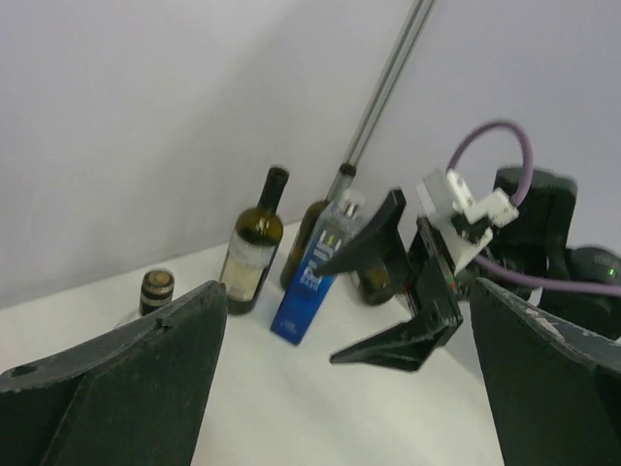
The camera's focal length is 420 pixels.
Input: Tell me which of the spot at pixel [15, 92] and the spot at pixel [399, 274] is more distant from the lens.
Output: spot at pixel [15, 92]
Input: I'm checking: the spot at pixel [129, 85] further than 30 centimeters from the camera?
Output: yes
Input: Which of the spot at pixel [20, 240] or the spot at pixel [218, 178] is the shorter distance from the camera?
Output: spot at pixel [20, 240]
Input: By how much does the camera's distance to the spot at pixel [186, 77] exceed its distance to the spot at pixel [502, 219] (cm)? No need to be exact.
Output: 30
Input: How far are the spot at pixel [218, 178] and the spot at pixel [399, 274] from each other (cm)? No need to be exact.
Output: 46
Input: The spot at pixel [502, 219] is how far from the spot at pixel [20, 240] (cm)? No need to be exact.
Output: 62
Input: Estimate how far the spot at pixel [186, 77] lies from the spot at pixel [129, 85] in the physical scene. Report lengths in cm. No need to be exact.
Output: 8
